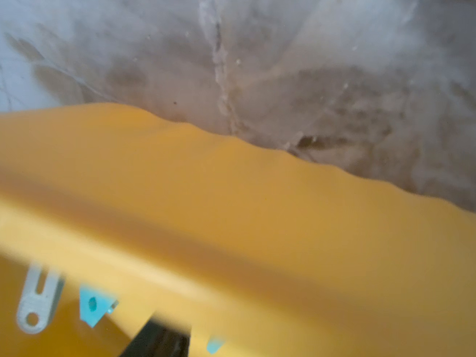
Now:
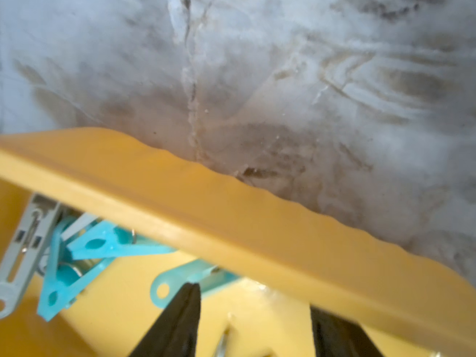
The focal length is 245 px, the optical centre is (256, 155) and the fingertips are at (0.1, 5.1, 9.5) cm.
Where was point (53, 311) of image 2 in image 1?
[96, 316]
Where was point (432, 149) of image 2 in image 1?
out of view
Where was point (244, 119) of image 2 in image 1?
[294, 66]
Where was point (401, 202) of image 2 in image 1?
out of view
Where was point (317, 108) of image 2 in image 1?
[411, 29]
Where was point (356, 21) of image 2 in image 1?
out of view
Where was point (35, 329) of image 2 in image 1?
[84, 333]
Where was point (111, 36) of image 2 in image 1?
out of view
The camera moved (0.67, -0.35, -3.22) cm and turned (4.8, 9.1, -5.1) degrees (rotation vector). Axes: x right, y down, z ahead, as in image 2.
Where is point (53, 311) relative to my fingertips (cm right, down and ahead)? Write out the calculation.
Same point in image 1: (96, 316)
Lens distortion: small
Without the rotation = (96, 316) rotated by (-4.8, -9.1, 5.1) degrees = (1, 353)
Shift in x = 1 − 53 = -52 px
Pixels from centre = 1 − 256 = -255 px
Depth = (focal length × move right − pixels from centre × move ahead) / shift = (245 × 0.67 − (-255) × (-3.22)) / (-52) = (164.15 − 821.1) / (-52) = -656.95 / (-52) = 12.6 cm
Right of the camera ≈ -10.5 cm
Down from the camera ≈ 7.5 cm
Offset = (right, down, depth) − fingertips = (-10.5, 7.5, 12.6) − (0.1, 5.1, 9.5) = (-10.6, 2.4, 3.1) cm
Between the fingers? no
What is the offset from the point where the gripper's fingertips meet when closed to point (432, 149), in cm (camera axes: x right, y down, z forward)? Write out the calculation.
Same point in image 1: out of view, so can't triangulate
Depth ≈ 10.6 cm
Right of the camera = (x − centre x) × depth / focal length = (432 − 256) × 10.6 / 245 = 7.6 cm
Down from the camera = (y − centre y) × depth / focal length = (149 − 155) × 10.6 / 245 = -0.3 cm
Offset = (right, down, depth) − fingertips = (7.6, -0.3, 10.6) − (0.1, 5.1, 9.5) = (7.5, -5.4, 1.1) cm
Between the fingers? no
